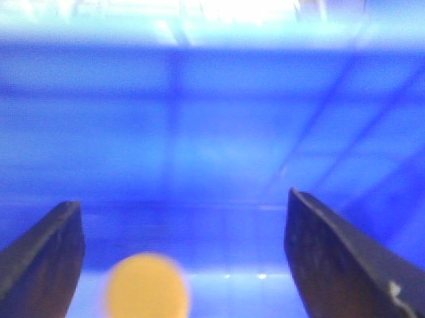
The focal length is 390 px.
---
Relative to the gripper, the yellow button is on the left.
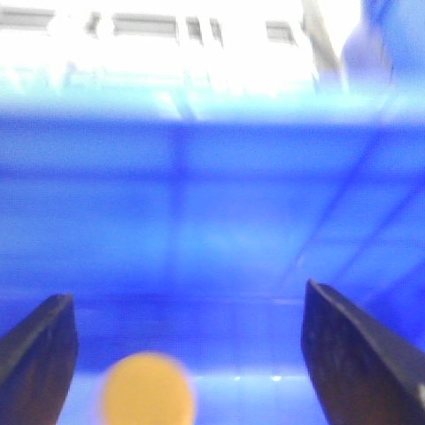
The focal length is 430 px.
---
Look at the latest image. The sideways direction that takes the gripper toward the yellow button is left.
